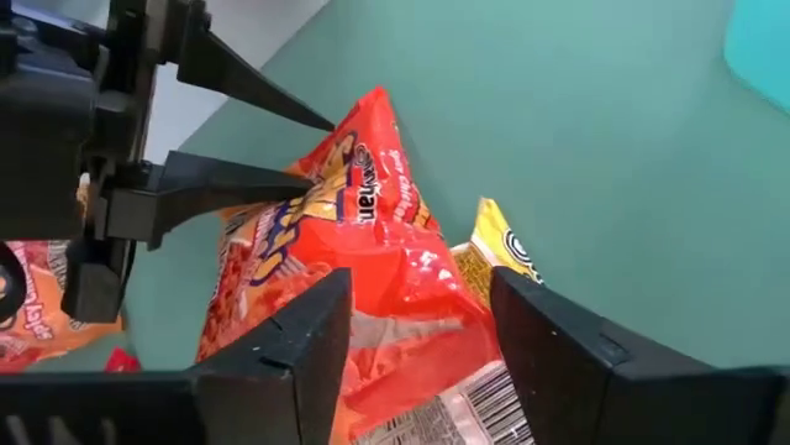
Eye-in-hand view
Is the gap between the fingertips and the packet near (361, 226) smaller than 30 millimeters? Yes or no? No.
